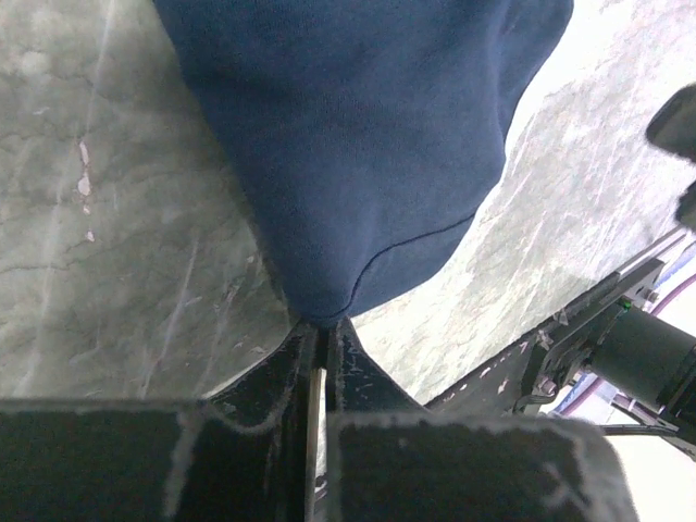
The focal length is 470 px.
How far off is the point at (74, 258) from whoever took this picture?
a: 9cm b: 15cm c: 6cm
a
Hey, which is nearer the camera, the point at (2, 332) or the point at (405, 200)?
a: the point at (2, 332) b: the point at (405, 200)
a
17cm — is the point at (568, 363) closer than that to the camera?
a: No b: Yes
a
Range to the point at (294, 400)?
a: 19cm b: 8cm c: 12cm
b
Which of the point at (464, 265) or the point at (257, 413) is the shorter distance from the camera?
a: the point at (464, 265) b: the point at (257, 413)
b
